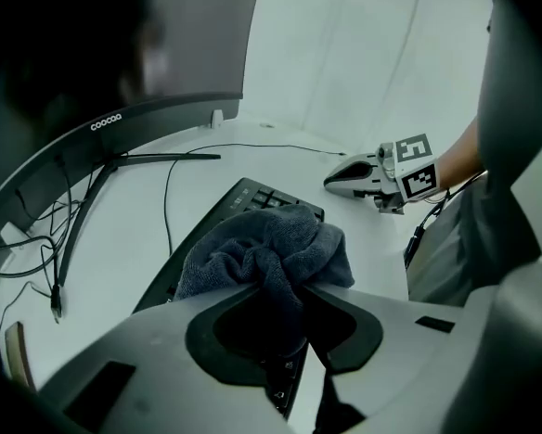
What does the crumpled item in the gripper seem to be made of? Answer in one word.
Fabric
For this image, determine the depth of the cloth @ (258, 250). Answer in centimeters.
10.9 cm.
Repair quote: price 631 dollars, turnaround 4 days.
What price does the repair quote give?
631 dollars
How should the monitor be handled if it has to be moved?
Hold its frame, avoid pressing the screen.
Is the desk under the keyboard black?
No, the desk is white.
